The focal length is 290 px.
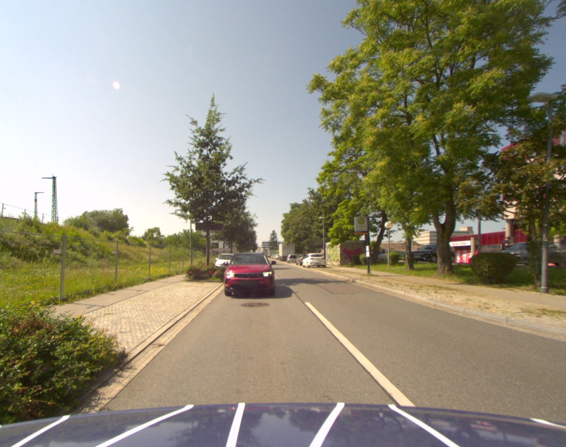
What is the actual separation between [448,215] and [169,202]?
1452 cm

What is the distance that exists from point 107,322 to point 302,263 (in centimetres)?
3123

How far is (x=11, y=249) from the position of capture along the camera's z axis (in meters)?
17.3

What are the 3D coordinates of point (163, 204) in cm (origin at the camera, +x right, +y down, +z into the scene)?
(-686, -111, 1603)

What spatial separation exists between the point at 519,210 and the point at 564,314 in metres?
3.79

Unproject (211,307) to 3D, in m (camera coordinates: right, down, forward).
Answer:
(-2.23, 2.58, 8.58)

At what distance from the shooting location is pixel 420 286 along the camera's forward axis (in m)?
13.4

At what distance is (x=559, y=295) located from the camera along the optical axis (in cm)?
1031

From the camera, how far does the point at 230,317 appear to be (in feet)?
23.9

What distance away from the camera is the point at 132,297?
384 inches

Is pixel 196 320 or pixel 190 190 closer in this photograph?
pixel 196 320

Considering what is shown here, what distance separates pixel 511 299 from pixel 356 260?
802 inches

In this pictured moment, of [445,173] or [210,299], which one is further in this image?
[445,173]

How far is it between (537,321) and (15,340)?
30.4ft

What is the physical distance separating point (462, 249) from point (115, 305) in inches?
2740

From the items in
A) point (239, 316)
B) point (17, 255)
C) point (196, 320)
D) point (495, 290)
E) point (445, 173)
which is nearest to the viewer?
point (196, 320)

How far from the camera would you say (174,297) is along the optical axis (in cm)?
1024

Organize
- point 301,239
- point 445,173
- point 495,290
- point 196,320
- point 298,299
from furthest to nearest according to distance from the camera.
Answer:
1. point 301,239
2. point 445,173
3. point 495,290
4. point 298,299
5. point 196,320

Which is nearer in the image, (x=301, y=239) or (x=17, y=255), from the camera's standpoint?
(x=17, y=255)

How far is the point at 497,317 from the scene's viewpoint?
23.0 ft

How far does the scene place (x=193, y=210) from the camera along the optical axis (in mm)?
15182

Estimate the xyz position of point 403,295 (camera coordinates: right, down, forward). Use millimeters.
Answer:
(3901, 2420, 10173)

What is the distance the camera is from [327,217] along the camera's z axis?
43408 mm
